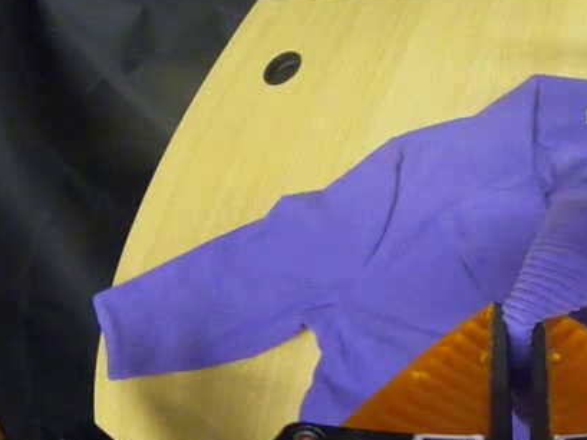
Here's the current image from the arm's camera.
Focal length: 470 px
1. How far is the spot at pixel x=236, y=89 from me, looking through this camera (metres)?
Maybe 0.589 metres.
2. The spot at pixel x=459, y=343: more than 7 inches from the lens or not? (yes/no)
No
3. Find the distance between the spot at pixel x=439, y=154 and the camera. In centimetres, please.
38.4 centimetres, roughly.
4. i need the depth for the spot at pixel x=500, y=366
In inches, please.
Close to 4.1 inches.
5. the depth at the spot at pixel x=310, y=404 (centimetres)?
Roughly 36.5 centimetres.
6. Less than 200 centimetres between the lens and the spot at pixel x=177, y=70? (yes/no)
Yes
